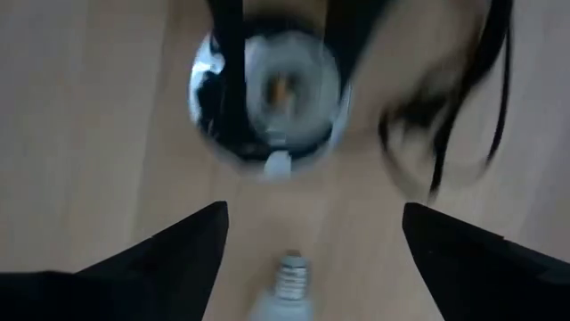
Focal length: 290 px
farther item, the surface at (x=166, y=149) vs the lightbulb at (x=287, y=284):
the lightbulb at (x=287, y=284)
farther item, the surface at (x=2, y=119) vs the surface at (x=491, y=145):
the surface at (x=491, y=145)
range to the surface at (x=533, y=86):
9 inches
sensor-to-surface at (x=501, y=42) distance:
8 inches
